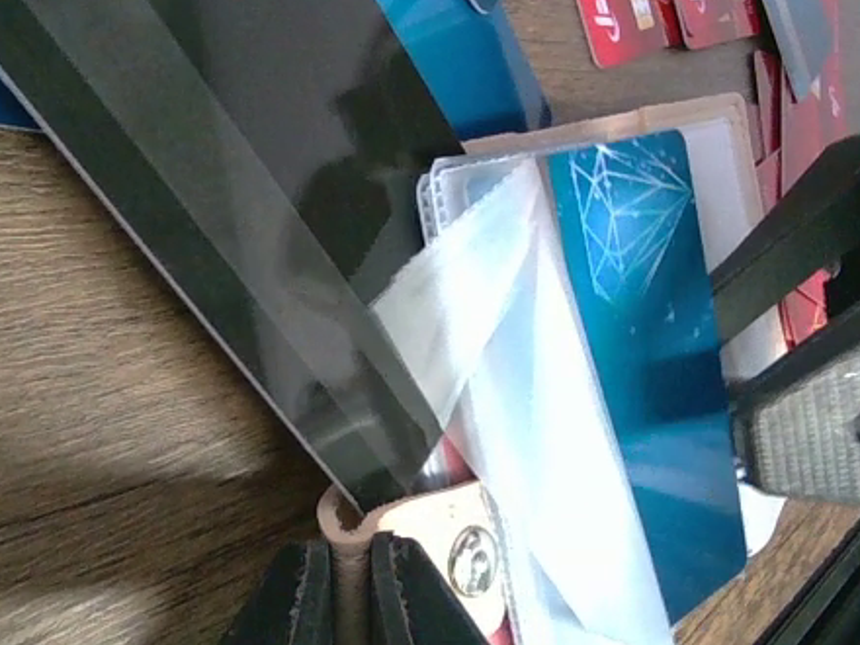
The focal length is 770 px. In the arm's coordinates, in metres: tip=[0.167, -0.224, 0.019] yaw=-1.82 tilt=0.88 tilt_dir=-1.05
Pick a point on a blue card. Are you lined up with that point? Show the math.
Blue card: at (640, 278)
Spot straight below the gripper: (350, 584)
Error right in the picture ~ 0.057 m
Error up in the picture ~ 0.043 m
Picture right, in the arm's axes = (cos(yaw), sin(yaw)) = (cos(-1.82), sin(-1.82)) = (-0.247, -0.969)
Picture up, in the arm's axes = (-sin(yaw), cos(yaw)) = (0.969, -0.247)
Move = error right * picture right + error up * picture up = 0.057 * (-0.247, -0.969) + 0.043 * (0.969, -0.247) = (0.028, -0.066) m
Goal = tip + move = (0.167, -0.224) + (0.028, -0.066) = (0.195, -0.290) m
Length of the move = sqrt(0.028**2 + (-0.066)**2) = 0.072 m
Lined up (within 0.02 m)? 0.072 >= 0.02, so no
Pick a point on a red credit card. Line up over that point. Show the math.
Red credit card: at (626, 24)
Spot straight below the gripper: (350, 584)
Error right in the picture ~ 0.094 m
Error up in the picture ~ 0.110 m
Picture right, in the arm's axes = (cos(yaw), sin(yaw)) = (cos(-1.82), sin(-1.82)) = (-0.247, -0.969)
Picture up, in the arm's axes = (-sin(yaw), cos(yaw)) = (0.969, -0.247)
Move = error right * picture right + error up * picture up = 0.094 * (-0.247, -0.969) + 0.110 * (0.969, -0.247) = (0.083, -0.118) m
Goal = tip + move = (0.167, -0.224) + (0.083, -0.118) = (0.250, -0.342) m
Length of the move = sqrt(0.083**2 + (-0.118)**2) = 0.144 m
Lined up before moving (within 0.02 m)? 0.144 >= 0.02, so no
